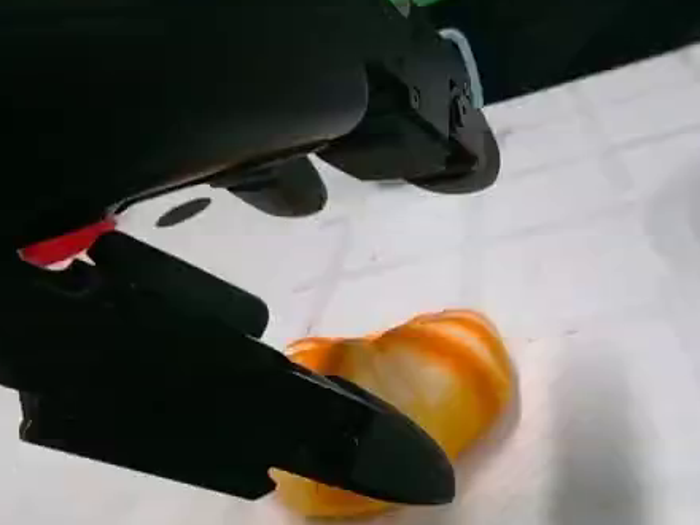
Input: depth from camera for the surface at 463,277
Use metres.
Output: 0.342
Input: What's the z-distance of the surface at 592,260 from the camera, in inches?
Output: 12.4
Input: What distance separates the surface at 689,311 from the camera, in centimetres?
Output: 25.7
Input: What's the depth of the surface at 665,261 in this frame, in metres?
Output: 0.292
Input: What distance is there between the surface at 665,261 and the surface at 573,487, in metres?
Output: 0.141
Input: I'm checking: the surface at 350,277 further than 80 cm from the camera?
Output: No
